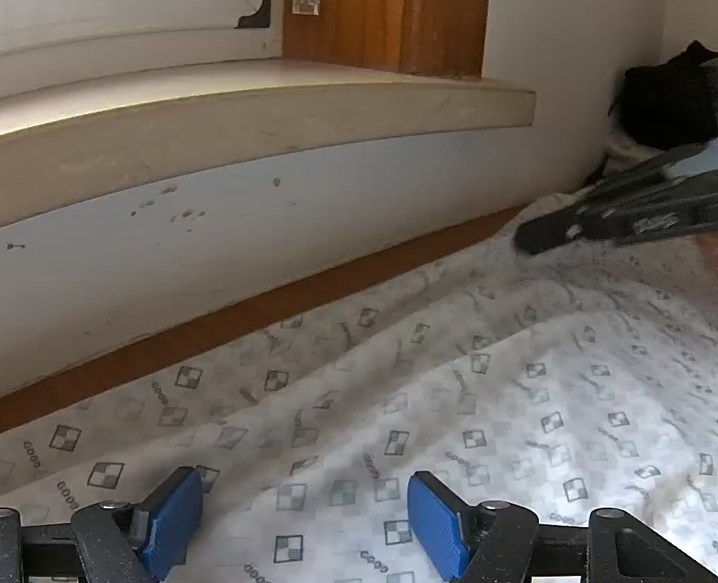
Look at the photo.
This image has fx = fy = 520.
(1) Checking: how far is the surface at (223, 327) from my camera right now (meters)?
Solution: ~0.229 m
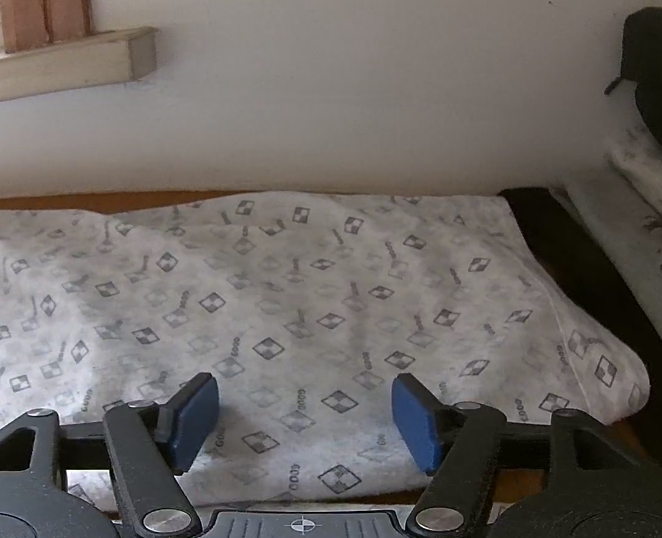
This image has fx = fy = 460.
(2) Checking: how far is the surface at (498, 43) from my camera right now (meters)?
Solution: ~0.234 m
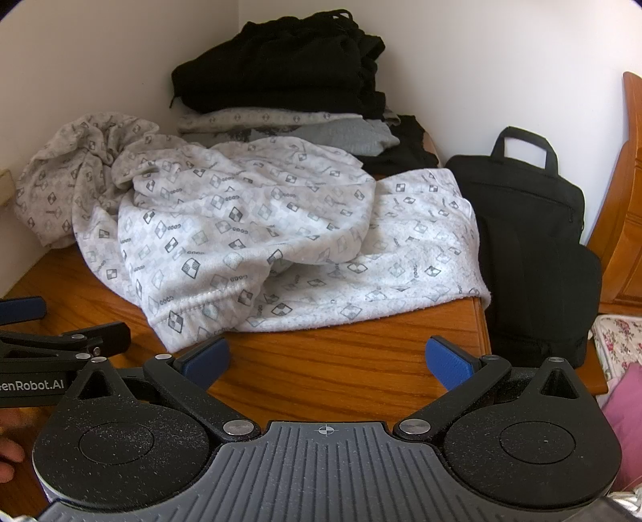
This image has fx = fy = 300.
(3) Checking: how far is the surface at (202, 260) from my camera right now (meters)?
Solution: ~0.140 m
